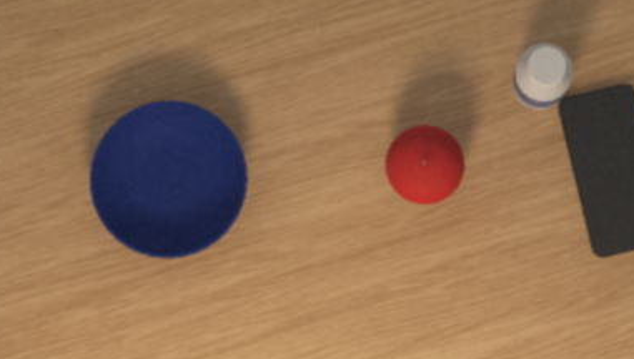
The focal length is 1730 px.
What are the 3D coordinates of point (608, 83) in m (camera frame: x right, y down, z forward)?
(0.250, -0.082, 1.475)

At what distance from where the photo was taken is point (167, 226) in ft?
4.910

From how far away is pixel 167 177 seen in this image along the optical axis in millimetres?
1501

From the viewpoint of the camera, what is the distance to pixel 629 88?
1465mm

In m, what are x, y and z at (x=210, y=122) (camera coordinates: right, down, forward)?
(-0.090, -0.049, 1.479)

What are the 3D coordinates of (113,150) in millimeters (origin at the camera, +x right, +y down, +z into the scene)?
(-173, -25, 1490)

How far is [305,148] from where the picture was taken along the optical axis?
4.906ft

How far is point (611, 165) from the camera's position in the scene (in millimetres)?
1464

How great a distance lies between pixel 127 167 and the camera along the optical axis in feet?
4.924

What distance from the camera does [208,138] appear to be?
1.492 m

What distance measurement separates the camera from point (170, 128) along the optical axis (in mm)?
1497

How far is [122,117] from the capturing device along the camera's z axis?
147.7cm
